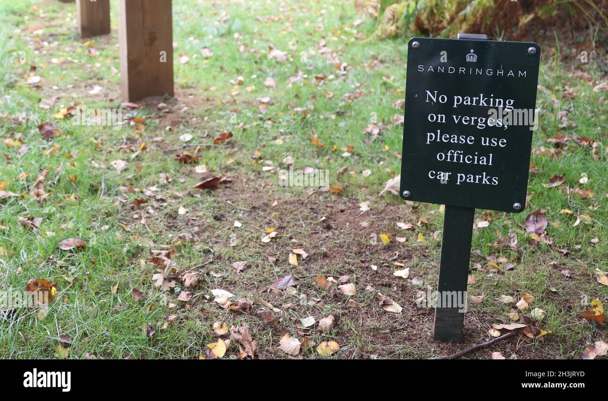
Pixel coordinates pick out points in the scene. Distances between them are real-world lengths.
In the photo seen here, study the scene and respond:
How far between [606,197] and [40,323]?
3658 millimetres

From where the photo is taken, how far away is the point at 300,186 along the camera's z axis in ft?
14.2

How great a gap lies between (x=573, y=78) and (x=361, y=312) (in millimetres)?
4039

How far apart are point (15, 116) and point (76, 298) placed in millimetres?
2950

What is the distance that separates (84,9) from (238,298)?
6.26 metres

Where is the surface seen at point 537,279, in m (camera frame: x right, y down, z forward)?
(1.37, 0.47, 3.18)

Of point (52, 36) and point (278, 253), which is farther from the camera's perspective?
point (52, 36)

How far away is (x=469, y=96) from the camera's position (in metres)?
2.43

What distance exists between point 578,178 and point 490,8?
3083 mm

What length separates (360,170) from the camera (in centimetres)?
450

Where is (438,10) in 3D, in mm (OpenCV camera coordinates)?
(1674, -2361, 6727)

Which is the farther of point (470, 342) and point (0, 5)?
point (0, 5)

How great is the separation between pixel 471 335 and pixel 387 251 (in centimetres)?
87

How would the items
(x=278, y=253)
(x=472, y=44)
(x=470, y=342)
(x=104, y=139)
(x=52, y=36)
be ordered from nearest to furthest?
(x=472, y=44), (x=470, y=342), (x=278, y=253), (x=104, y=139), (x=52, y=36)

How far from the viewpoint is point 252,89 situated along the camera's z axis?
20.2 ft

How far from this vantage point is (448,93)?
2455 millimetres

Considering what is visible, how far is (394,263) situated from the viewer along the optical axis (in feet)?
11.2

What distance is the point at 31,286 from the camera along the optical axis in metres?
2.96

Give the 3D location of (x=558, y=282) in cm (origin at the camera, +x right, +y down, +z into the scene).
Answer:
(149, 48, 316)

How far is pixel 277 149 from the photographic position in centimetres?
486

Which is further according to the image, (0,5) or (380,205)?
(0,5)

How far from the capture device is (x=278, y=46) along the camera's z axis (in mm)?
7387

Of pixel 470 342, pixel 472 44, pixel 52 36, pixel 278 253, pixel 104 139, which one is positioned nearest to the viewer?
pixel 472 44
